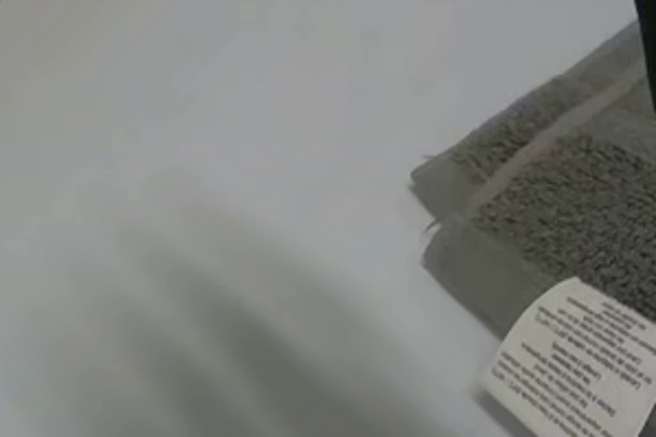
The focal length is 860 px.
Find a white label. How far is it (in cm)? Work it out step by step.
Pixel: (584, 367)
Edge pixels: (518, 319), (647, 418)
Size in the image = √((647 − 518)² + (418 − 319)²) = 163 px
True size ≈ 4.2 cm
Depth = focal length × true size / size in the image = 860 × 4.2 / 163 = 22.2 cm
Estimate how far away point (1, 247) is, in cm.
40.1
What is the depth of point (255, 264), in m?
0.31
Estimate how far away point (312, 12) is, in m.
0.43
